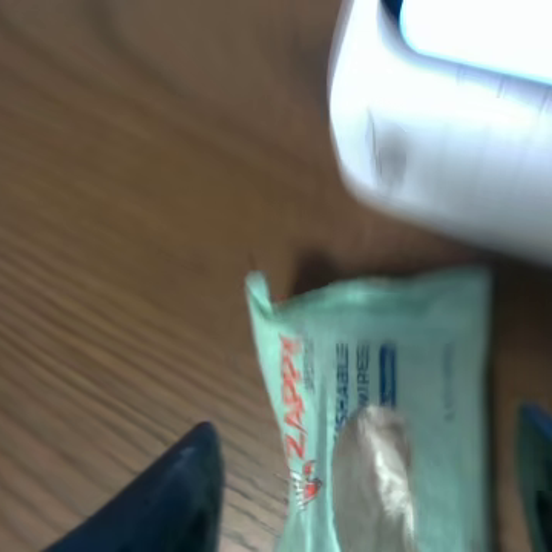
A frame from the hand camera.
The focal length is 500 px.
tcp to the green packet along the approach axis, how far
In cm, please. 6.7 centimeters
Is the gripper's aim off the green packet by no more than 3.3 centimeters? yes
